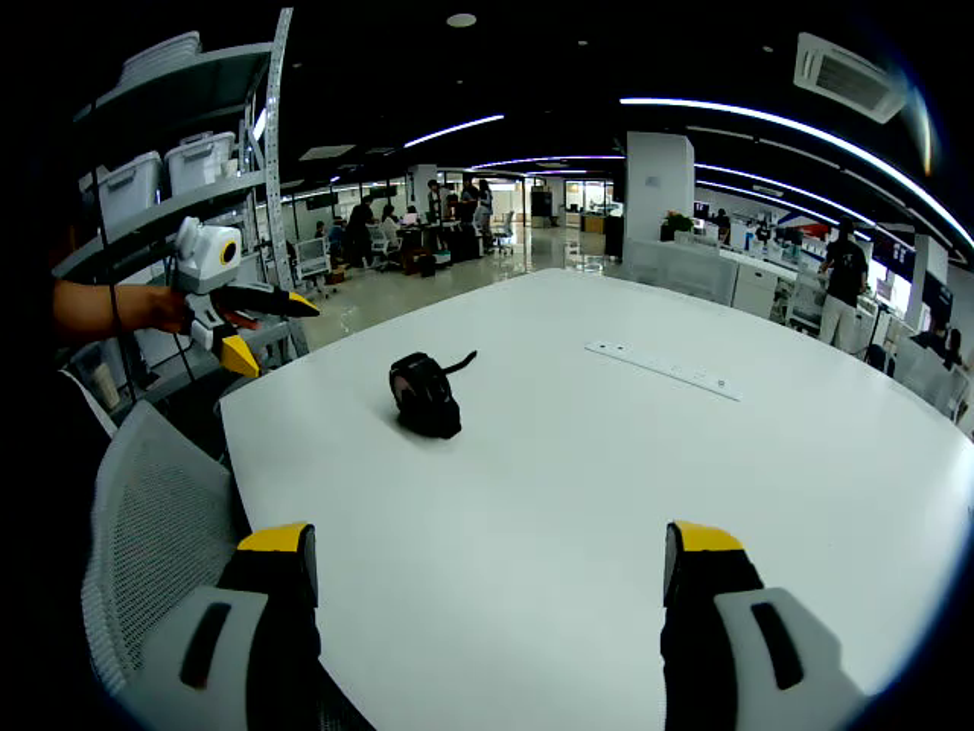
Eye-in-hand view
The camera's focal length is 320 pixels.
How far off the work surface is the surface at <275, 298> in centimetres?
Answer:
Roughly 18.8 cm.
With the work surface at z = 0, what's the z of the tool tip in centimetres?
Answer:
Roughly 13.6 cm.
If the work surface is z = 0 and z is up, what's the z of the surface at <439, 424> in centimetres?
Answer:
Roughly 1.9 cm.
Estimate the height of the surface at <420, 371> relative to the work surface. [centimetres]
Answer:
Roughly 7.9 cm.
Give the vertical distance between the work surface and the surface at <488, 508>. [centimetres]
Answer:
Roughly 0.0 cm.
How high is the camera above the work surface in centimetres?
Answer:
Roughly 25.3 cm.
